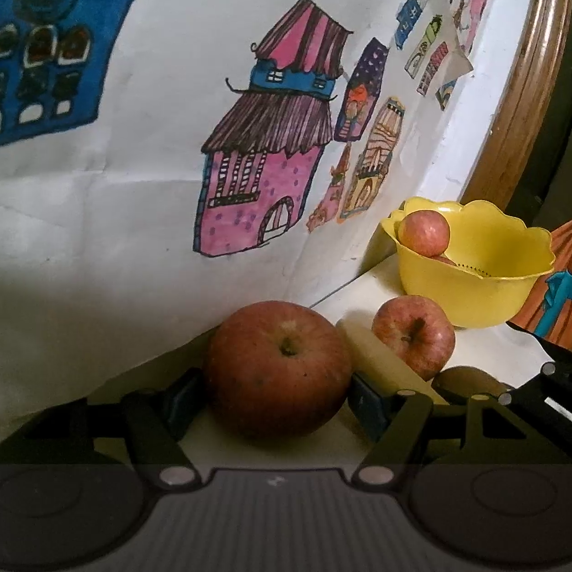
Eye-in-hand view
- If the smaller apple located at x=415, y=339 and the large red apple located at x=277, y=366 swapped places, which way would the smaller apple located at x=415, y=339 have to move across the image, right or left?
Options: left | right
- left
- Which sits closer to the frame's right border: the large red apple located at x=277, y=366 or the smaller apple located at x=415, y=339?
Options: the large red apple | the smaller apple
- the smaller apple
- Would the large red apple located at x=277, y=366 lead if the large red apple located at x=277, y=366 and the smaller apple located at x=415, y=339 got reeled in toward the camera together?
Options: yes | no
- yes
